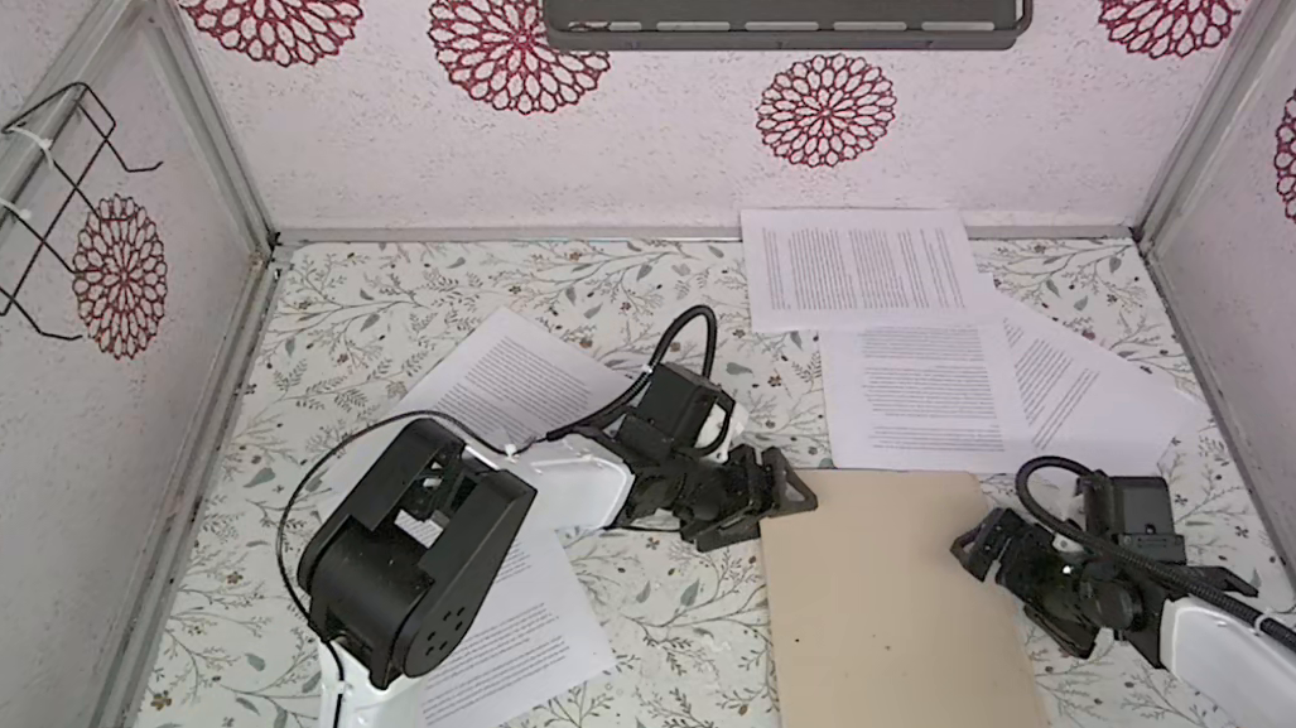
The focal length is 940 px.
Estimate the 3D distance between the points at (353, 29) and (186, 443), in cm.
51.4
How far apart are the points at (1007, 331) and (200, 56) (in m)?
0.994
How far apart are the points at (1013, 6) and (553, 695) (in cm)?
80.5
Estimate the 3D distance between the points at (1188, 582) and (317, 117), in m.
1.015
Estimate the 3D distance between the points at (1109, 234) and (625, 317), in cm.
66.1
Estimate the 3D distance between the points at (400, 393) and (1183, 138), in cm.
99.5
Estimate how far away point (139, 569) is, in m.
0.989
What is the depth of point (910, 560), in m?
0.900
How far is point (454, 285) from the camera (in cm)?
118.4
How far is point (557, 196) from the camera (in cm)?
124.0
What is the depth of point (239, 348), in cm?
116.5
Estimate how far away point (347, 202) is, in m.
1.230
